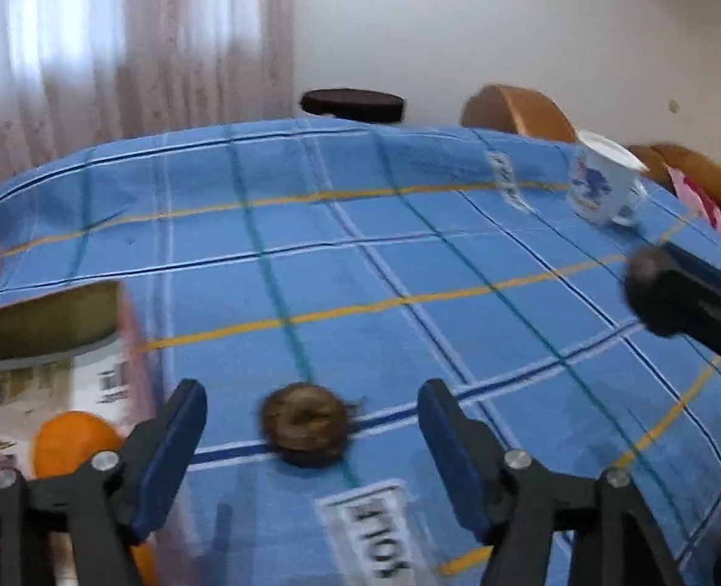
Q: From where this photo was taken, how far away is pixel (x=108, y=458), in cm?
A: 6.5 centimetres
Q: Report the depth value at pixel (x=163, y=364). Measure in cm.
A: 18.4 centimetres
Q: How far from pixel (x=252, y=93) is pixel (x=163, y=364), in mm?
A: 2027 millimetres
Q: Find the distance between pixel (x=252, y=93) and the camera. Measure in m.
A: 1.792 metres
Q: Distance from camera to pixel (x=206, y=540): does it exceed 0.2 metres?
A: nope
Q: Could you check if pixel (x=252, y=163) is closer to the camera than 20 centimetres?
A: nope
